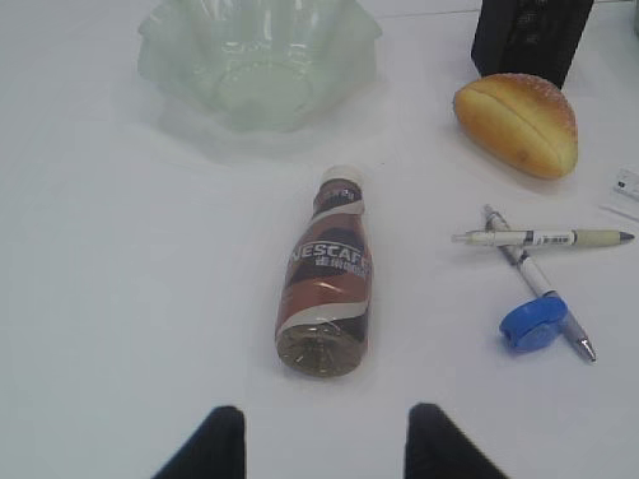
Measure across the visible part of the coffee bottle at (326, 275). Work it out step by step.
True size: about 5.6 cm
Opposite edges: (286, 271), (372, 281)
Size in pixels = sqrt((372 - 286)^2 + (281 - 271)^2) = 87 px
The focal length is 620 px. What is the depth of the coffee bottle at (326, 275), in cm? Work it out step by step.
Distance = focal length * true size / size in pixels = 620 * 5.6 / 87 = 39.9 cm
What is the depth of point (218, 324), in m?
0.430
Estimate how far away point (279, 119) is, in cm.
56.8
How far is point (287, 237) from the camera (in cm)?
48.3
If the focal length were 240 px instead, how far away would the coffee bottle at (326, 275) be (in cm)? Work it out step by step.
Distance = focal length * true size / size in pixels = 240 * 5.6 / 87 = 15.4 cm
